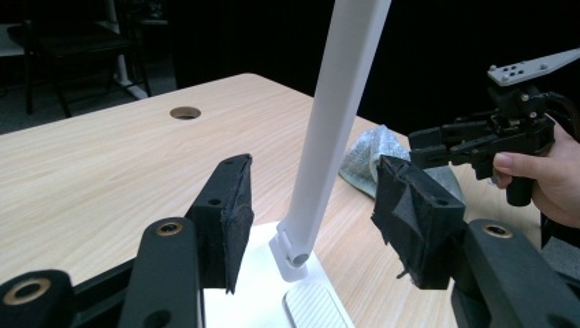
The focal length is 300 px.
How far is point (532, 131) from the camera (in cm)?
29.2
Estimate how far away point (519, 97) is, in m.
0.288
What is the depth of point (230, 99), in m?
0.563
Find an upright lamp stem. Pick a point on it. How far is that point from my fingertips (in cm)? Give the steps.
Where the fingertips would meet: pixel (314, 183), depth ≈ 11.4 cm
Upright lamp stem: pixel (328, 129), depth ≈ 18.5 cm
Ahead = object depth - fingertip depth = 18.5 - 11.4 = 7.1 cm
Right of the fingertips ≈ 1.5 cm
Down from the fingertips ≈ -2.9 cm
Total distance = √(ahead² + right² + down²) = √(7.1² + 1.5² + (-2.9)²) = 7.8 cm
